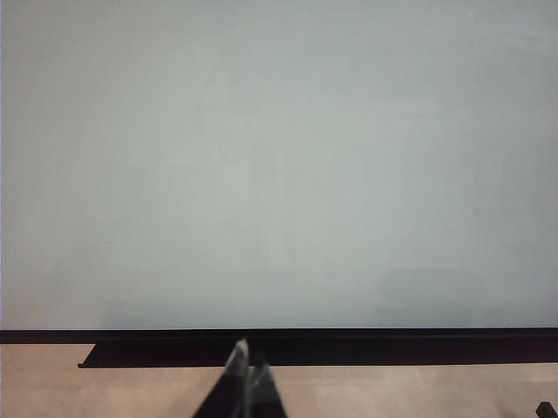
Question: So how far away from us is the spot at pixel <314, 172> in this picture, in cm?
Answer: 53 centimeters.

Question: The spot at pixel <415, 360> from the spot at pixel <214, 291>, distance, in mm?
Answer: 309 millimeters.

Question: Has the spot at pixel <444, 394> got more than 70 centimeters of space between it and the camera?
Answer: No.

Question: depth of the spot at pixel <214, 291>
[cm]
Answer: 59 centimeters.

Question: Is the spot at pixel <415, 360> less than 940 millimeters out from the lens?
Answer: Yes.

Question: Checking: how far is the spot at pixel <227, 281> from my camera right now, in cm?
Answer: 59 centimeters.

